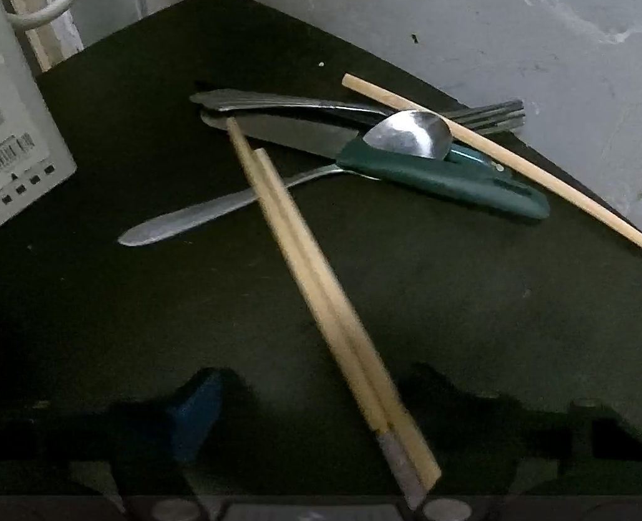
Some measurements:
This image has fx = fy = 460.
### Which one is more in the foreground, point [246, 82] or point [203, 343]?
Point [203, 343]

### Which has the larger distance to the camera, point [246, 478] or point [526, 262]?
Point [526, 262]

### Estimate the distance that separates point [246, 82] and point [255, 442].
Approx. 21.7 centimeters

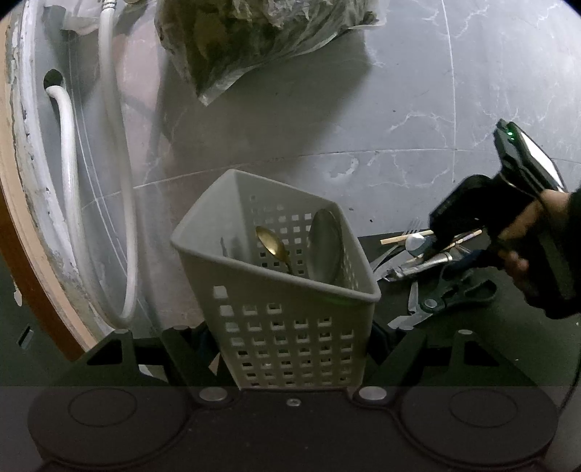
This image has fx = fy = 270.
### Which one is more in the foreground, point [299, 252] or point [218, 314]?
Point [218, 314]

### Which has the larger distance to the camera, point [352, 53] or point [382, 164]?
Point [382, 164]

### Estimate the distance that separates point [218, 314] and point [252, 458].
Approx. 7.1 centimeters

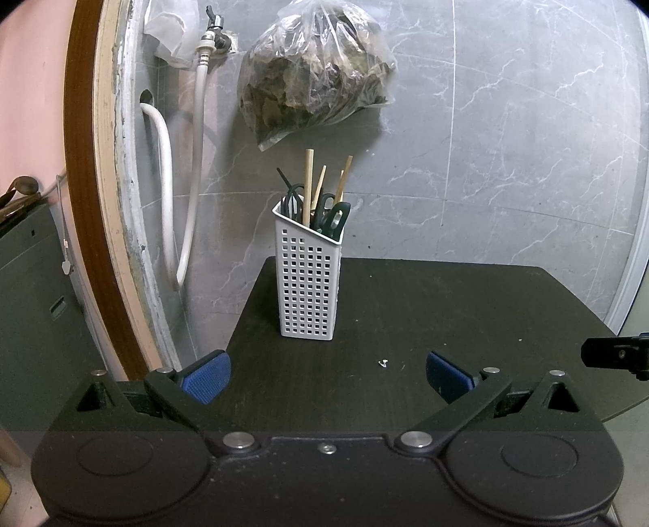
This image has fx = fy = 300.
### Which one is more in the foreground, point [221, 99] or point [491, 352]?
Point [491, 352]

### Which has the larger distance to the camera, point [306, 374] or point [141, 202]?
Point [141, 202]

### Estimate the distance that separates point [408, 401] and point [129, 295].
Approx. 57.0 centimeters

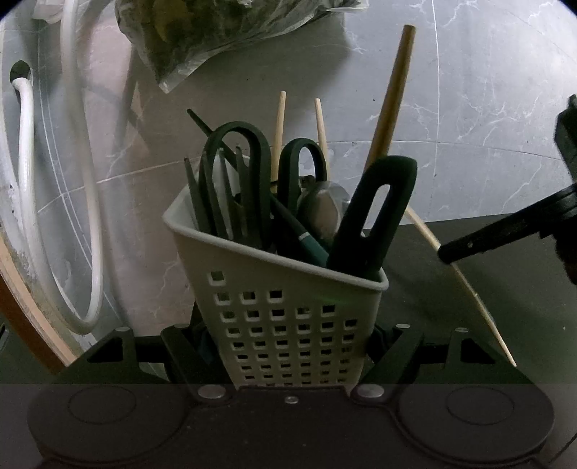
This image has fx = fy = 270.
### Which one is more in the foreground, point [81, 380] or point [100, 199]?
Point [81, 380]

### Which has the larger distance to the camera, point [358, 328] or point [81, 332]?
Point [81, 332]

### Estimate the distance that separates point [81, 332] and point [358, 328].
Approx. 31.4 centimeters

